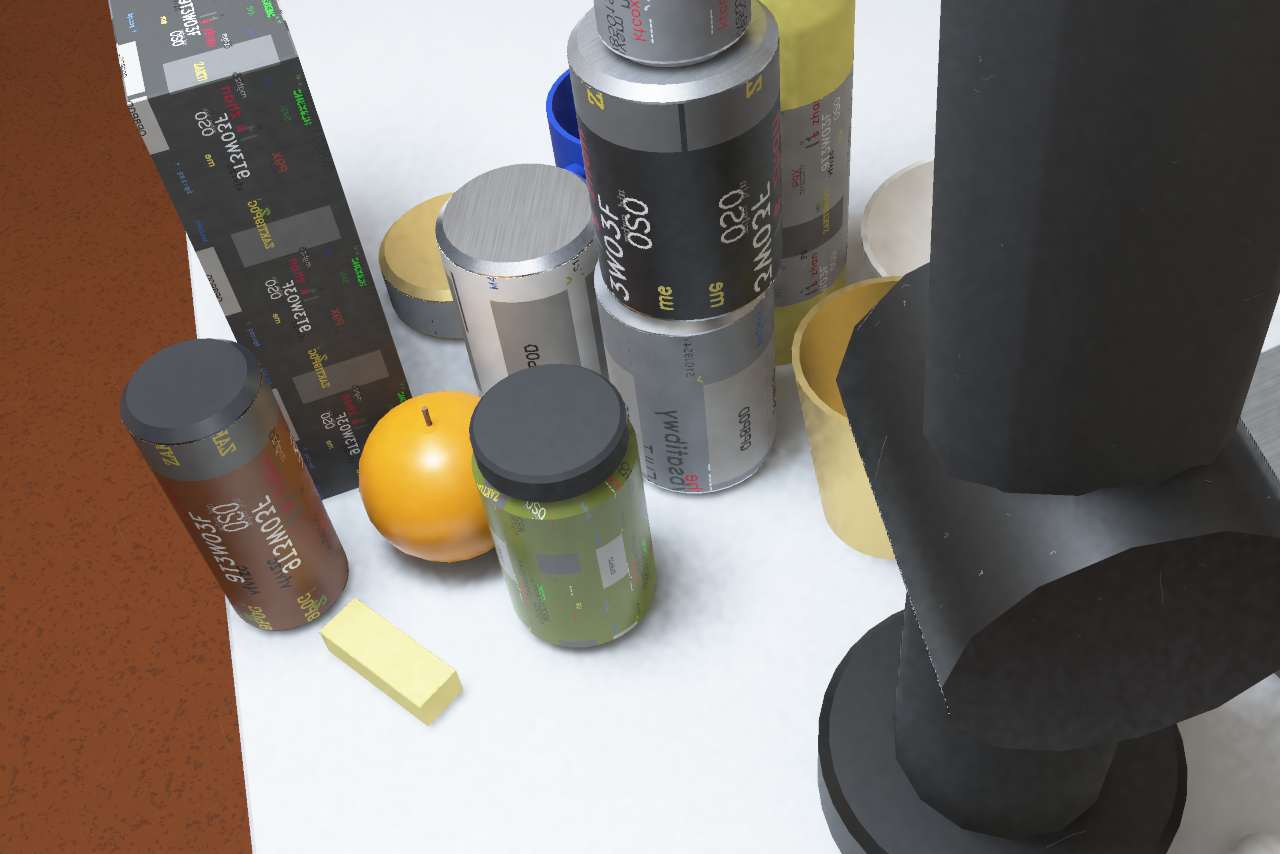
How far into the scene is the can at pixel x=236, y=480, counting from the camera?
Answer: 49.4 centimetres
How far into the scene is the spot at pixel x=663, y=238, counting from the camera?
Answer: 48.0 centimetres
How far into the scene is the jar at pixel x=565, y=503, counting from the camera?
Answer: 47.9 centimetres
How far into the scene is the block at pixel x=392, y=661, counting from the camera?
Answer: 53.8 centimetres
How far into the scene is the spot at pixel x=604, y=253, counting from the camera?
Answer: 51.0 centimetres
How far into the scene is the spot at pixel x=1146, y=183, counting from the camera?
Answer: 23.4 centimetres
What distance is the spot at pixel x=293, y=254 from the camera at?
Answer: 51.5 centimetres
